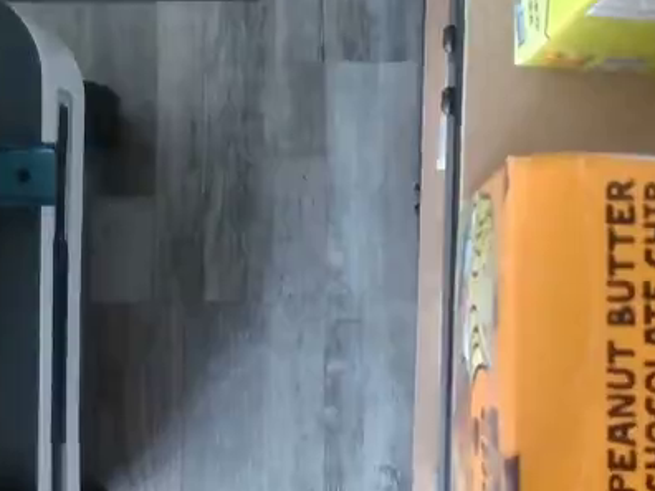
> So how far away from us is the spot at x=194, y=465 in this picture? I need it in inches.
Close to 40.5 inches.
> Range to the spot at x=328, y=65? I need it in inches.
Roughly 40.5 inches from the viewpoint.
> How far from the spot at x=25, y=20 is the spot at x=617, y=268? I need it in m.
Estimated: 0.644 metres.
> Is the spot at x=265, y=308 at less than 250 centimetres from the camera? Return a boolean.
true
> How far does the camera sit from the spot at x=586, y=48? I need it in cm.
26.5 centimetres.
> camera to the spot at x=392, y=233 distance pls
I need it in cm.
Depth: 102.0 centimetres.
